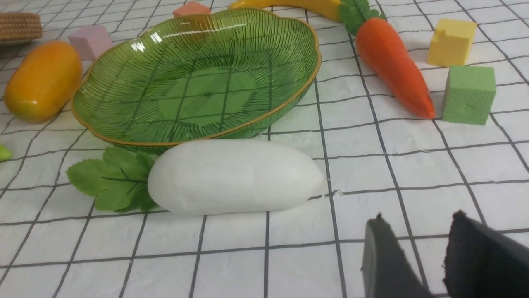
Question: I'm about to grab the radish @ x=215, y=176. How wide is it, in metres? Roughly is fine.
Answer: roughly 0.05m

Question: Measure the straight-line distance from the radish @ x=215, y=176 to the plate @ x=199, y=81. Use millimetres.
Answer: roughly 207mm

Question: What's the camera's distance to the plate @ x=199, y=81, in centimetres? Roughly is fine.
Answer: roughly 43cm

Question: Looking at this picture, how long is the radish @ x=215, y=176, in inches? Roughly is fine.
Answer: roughly 5in

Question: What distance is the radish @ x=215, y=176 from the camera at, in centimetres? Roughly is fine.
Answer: roughly 25cm

